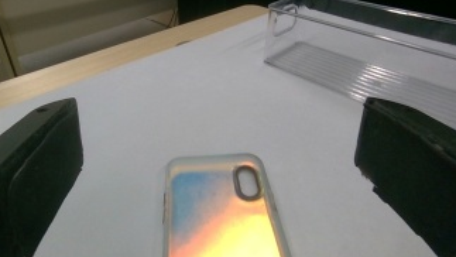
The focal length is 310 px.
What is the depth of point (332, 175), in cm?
23.6
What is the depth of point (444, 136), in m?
0.07
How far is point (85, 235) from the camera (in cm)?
19.6
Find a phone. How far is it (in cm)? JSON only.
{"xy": [225, 212], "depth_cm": 20.9}
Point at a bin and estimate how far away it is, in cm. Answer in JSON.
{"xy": [381, 50], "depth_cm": 29.7}
